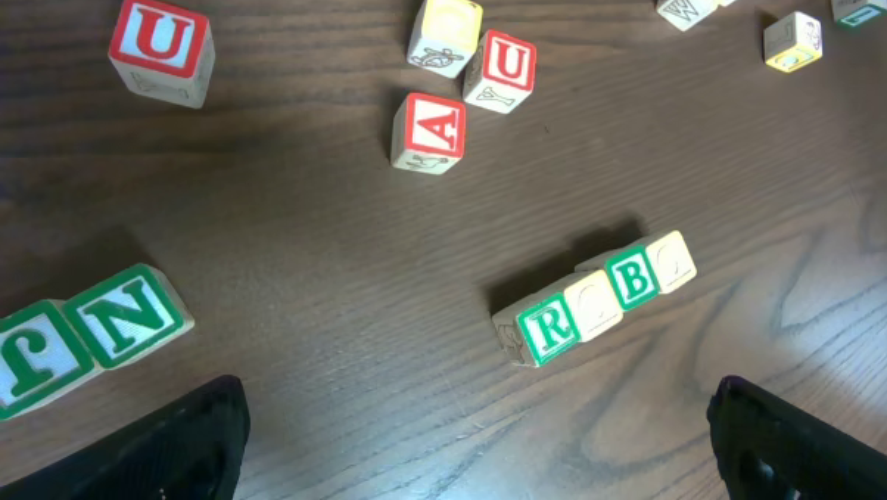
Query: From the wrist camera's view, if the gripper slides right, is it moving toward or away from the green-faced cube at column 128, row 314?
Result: away from
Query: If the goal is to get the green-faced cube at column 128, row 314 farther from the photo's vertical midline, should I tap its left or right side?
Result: right
